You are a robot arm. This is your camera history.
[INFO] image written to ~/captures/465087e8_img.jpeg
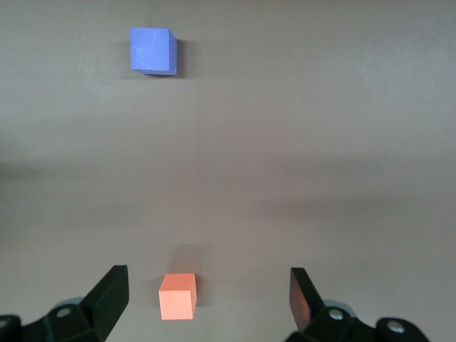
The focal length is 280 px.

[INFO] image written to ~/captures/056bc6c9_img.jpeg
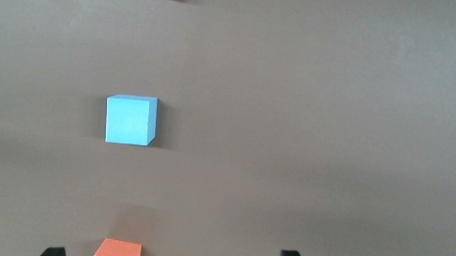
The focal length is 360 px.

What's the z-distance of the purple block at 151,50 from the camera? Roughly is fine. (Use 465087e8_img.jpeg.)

~0.41 m.

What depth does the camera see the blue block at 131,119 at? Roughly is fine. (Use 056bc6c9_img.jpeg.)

~0.49 m.

